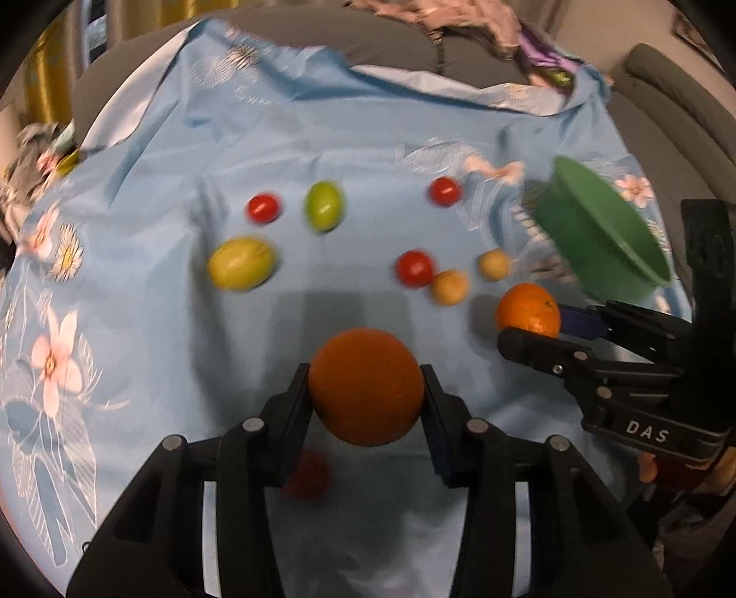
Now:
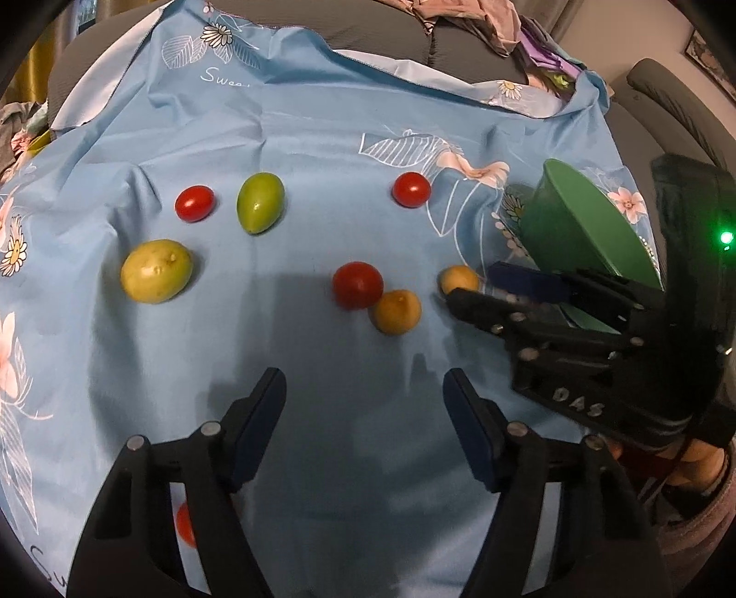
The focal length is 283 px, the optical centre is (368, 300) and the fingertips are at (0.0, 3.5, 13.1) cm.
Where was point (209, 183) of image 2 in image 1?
[275, 190]
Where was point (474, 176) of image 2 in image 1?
[495, 176]
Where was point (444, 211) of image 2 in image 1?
[475, 208]
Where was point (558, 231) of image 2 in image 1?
[572, 221]
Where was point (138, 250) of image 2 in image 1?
[225, 246]
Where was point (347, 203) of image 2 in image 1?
[395, 205]
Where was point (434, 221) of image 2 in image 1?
[467, 216]
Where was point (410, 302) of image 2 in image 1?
[461, 277]
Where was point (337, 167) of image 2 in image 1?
[382, 175]
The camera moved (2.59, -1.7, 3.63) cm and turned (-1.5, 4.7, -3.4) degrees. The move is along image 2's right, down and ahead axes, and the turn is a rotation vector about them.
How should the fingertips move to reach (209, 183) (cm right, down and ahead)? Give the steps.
In image 1: (275, 190)
Lens distortion: too large to triangulate
Estimated depth ≈ 17.8 cm
Right of the camera ≈ -12.3 cm
Down from the camera ≈ -9.0 cm
Offset = (right, down, depth) - fingertips = (-12.3, -9.0, 17.8) - (0.0, 3.5, 13.1) = (-12.3, -12.5, 4.7) cm
Between the fingers? no
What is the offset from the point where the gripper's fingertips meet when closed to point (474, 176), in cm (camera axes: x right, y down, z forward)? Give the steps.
In image 1: (495, 176)
Lens distortion: too large to triangulate
Estimated depth ≈ 23.5 cm
Right of the camera ≈ 9.9 cm
Down from the camera ≈ -11.7 cm
Offset = (right, down, depth) - fingertips = (9.9, -11.7, 23.5) - (0.0, 3.5, 13.1) = (9.9, -15.2, 10.4) cm
Between the fingers? no
